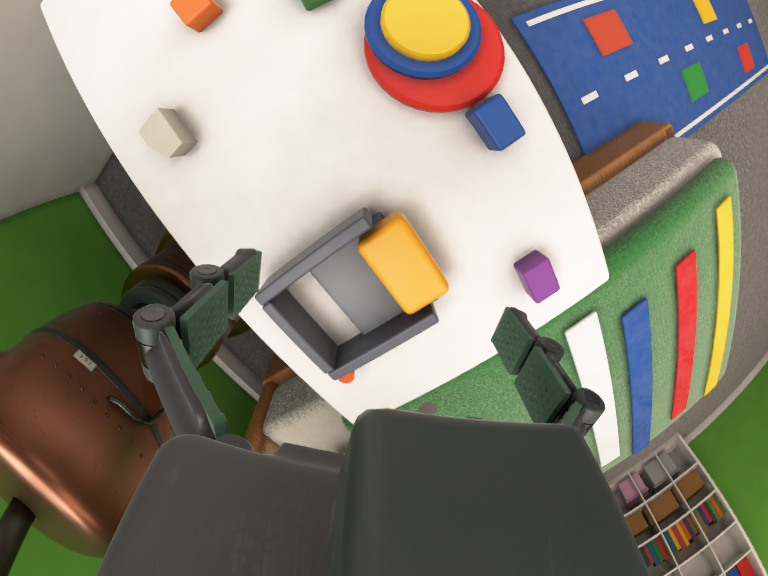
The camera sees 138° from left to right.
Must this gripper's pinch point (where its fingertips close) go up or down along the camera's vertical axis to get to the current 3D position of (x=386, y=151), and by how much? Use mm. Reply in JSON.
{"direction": "up", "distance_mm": 141}

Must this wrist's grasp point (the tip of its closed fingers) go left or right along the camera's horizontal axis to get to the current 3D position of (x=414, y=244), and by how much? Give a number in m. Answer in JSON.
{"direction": "right", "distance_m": 0.028}

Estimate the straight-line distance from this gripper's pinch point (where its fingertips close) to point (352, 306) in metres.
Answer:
0.186

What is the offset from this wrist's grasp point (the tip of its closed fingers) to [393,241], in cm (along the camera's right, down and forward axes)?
(0.9, -4.8, 11.7)

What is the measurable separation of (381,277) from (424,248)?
0.050 meters

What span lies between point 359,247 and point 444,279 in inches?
3.53

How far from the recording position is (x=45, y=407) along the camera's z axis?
241mm

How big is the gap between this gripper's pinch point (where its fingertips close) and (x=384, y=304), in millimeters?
183

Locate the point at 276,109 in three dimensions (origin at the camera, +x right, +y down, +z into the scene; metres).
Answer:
(-0.108, -0.179, 0.272)

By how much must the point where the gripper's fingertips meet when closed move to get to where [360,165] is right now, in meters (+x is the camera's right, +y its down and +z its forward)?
(-0.023, -0.128, 0.129)

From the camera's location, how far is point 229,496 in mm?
35

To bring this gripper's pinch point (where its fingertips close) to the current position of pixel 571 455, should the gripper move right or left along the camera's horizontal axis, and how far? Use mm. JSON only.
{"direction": "right", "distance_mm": 23}

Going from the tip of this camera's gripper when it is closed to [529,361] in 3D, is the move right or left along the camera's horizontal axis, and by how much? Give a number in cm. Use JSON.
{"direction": "right", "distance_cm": 7.0}

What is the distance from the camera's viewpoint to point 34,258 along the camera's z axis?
64.6 cm

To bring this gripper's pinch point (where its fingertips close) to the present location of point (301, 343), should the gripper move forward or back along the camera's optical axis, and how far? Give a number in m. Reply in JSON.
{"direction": "forward", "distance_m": 0.156}

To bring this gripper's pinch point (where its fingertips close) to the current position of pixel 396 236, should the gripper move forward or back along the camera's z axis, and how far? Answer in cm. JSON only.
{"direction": "forward", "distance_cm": 11.6}

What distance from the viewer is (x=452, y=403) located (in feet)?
2.523

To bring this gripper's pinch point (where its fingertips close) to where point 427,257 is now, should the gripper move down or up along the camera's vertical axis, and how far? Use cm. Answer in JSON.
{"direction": "up", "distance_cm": 3.5}

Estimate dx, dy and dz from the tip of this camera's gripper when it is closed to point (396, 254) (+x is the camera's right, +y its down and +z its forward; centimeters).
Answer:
(1.2, -3.7, 12.3)

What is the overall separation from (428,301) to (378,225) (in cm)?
9.0
